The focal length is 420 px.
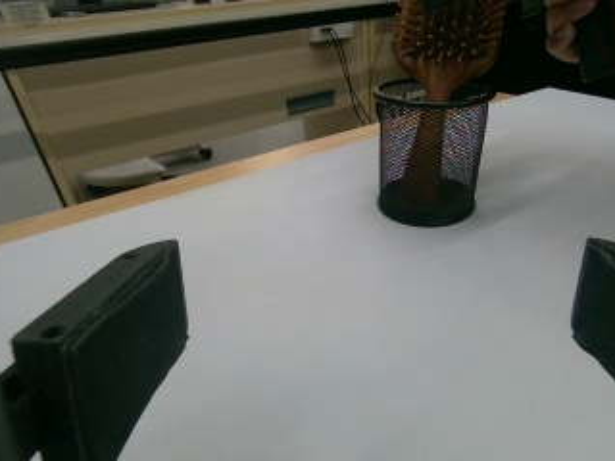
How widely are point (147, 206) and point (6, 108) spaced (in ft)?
3.347

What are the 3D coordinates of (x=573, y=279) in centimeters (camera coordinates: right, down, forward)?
(16.9, 3.1, 25.4)

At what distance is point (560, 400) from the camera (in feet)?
0.608

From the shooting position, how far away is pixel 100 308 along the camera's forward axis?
0.216 feet

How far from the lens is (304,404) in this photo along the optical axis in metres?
0.200

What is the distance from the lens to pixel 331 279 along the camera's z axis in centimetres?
28.0

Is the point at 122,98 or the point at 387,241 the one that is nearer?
the point at 387,241

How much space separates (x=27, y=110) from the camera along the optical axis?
118.1cm

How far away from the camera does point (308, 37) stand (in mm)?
1471

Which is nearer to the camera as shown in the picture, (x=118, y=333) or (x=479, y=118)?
(x=118, y=333)

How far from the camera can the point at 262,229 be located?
0.346 m

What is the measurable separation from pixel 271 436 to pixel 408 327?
95 millimetres

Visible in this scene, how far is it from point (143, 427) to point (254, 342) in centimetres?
6.8

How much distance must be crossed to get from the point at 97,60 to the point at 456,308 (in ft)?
4.263

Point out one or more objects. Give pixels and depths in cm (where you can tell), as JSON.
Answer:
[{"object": "hairbrush", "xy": [448, 43], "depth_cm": 30.4}, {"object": "mesh cup", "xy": [431, 154]}]

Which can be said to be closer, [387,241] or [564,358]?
[564,358]

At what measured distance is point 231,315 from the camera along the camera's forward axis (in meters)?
0.259

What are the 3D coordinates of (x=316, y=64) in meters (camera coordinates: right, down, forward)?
(0.034, -0.609, 1.528)
